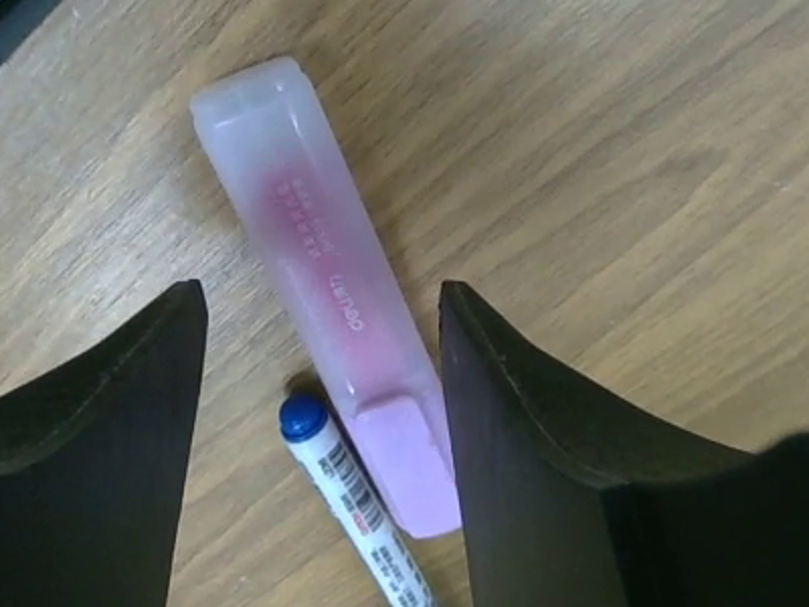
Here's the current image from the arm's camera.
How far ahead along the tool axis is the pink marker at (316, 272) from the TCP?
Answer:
0.7 centimeters
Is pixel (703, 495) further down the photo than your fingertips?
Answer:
Yes
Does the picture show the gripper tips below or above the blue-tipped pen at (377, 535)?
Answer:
Above
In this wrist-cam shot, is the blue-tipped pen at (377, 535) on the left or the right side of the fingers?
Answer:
Right
